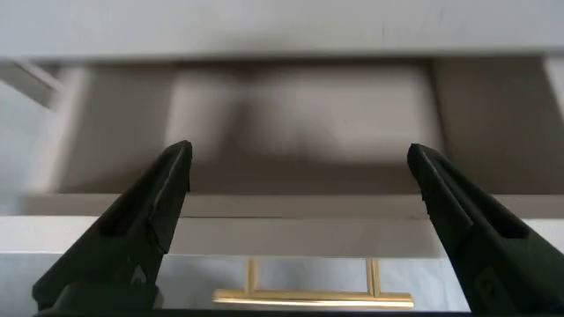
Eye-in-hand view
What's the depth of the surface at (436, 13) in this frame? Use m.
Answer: 0.147 meters
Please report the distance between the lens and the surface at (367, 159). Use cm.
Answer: 33.5 centimeters
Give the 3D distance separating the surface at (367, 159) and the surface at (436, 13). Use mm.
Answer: 204 millimeters
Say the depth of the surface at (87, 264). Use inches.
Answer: 2.6 inches
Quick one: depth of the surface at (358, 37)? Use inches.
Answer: 6.2 inches
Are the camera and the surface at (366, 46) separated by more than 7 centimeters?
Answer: yes
